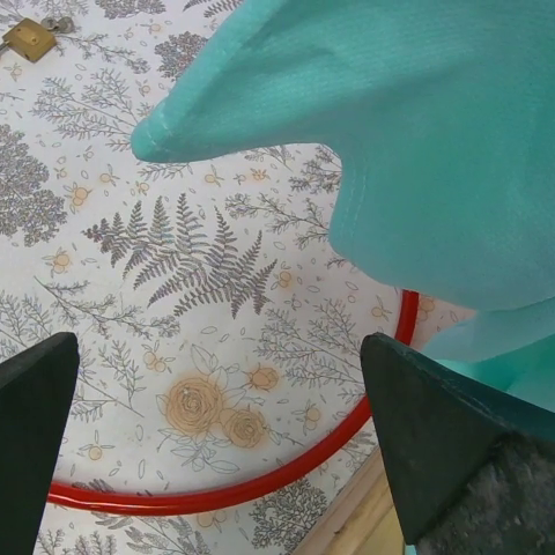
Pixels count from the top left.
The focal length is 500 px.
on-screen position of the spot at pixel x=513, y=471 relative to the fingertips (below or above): below
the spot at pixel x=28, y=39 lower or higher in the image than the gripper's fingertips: higher
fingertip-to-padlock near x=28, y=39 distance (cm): 42
